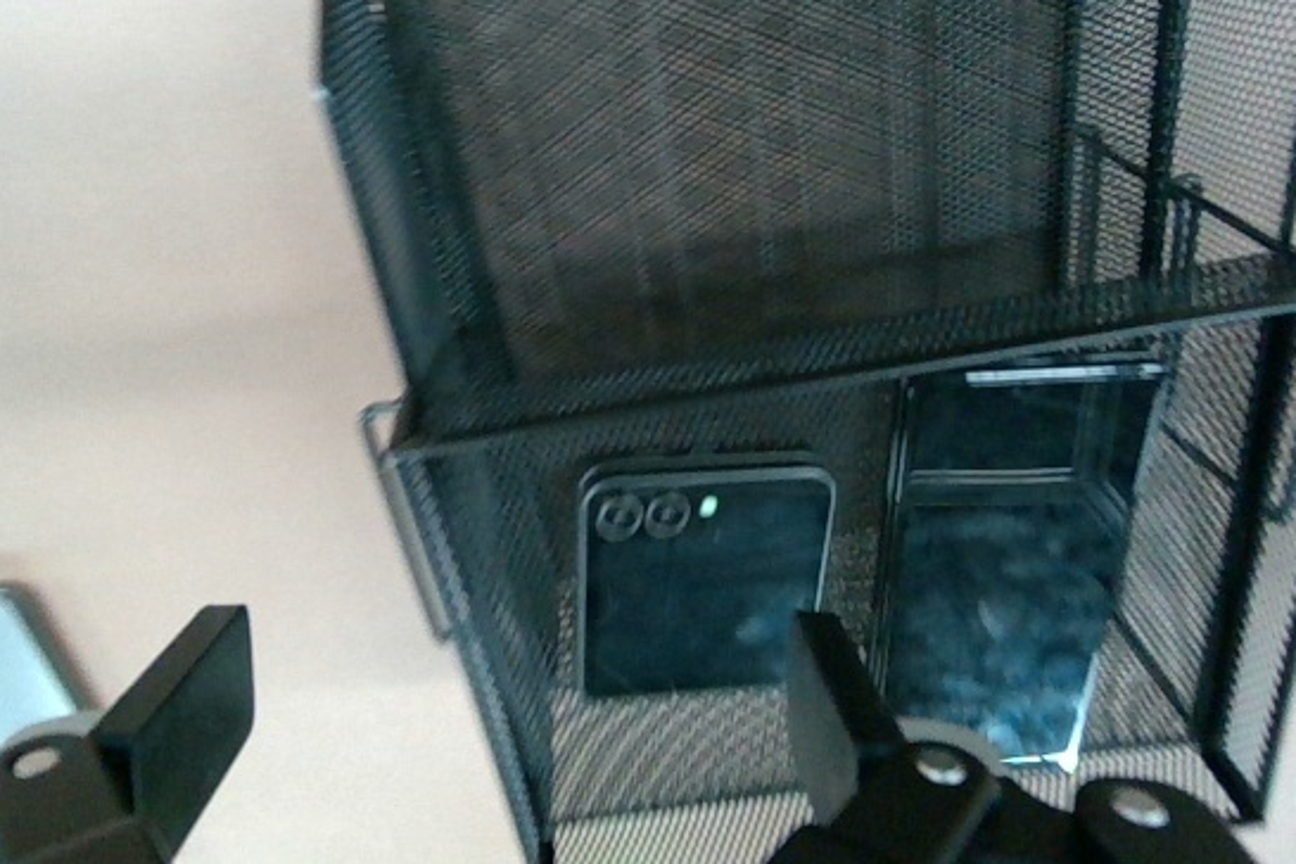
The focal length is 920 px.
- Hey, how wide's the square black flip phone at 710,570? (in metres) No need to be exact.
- Around 0.07 metres across.
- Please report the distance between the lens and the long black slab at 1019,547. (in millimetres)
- 268 millimetres, roughly.
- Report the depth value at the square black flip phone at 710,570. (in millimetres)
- Approximately 266 millimetres.
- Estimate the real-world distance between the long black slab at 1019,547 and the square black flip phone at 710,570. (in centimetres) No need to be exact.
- Estimated: 9 centimetres.
